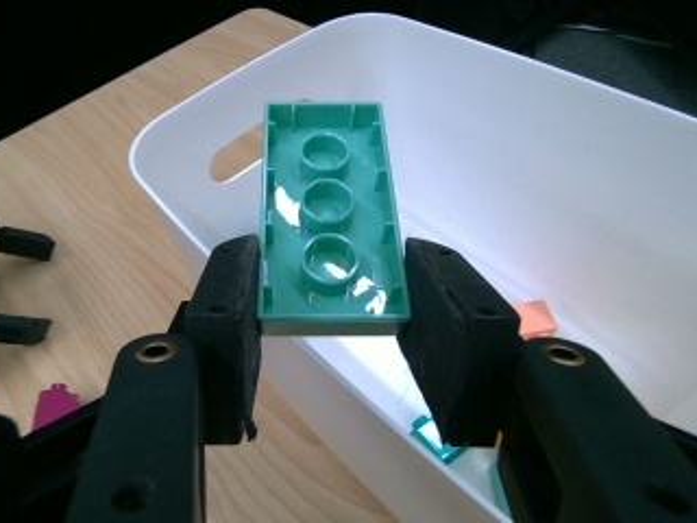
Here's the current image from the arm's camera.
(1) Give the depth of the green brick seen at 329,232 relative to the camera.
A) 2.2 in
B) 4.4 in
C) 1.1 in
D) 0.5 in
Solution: B
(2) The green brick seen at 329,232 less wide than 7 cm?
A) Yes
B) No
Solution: A
